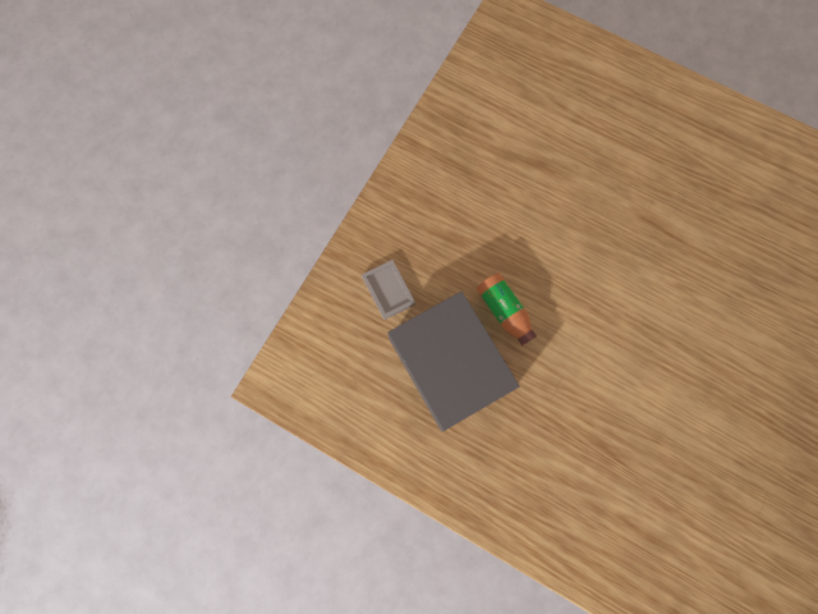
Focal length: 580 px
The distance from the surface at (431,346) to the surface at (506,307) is 5.6 inches.
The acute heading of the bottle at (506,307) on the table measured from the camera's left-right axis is 57 deg.
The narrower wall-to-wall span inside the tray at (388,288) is 1.9 inches.
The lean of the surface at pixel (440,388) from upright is 90 deg.
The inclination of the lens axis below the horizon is 77 deg.
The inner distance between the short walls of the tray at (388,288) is 2.9 inches.
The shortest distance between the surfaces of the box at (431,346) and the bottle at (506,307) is 1.3 inches.
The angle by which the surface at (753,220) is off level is 0 deg.
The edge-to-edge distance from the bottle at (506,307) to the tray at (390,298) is 4.2 inches.
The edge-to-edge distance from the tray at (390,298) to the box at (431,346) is 1.2 inches.
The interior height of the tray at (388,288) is 0.3 inches.
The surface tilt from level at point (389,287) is 0 deg.
